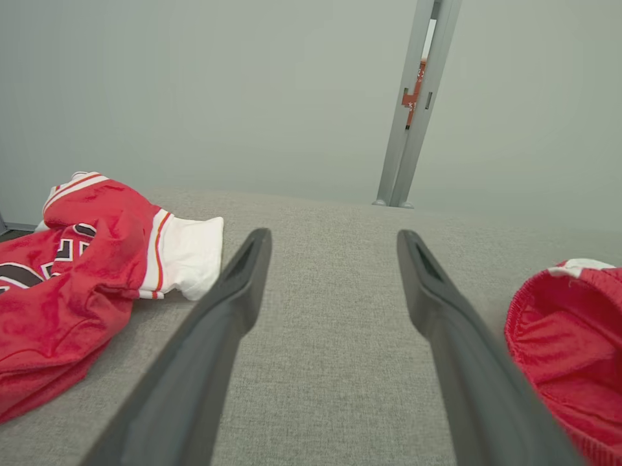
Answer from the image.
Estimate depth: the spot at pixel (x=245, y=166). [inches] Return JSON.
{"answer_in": 28.5}
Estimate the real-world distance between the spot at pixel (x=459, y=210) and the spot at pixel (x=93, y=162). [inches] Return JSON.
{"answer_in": 34.4}
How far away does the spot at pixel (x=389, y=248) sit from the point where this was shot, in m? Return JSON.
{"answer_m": 0.346}
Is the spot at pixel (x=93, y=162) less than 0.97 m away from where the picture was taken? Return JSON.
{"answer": true}
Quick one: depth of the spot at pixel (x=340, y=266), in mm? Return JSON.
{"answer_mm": 309}
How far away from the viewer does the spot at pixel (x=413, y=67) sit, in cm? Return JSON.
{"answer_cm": 61.4}
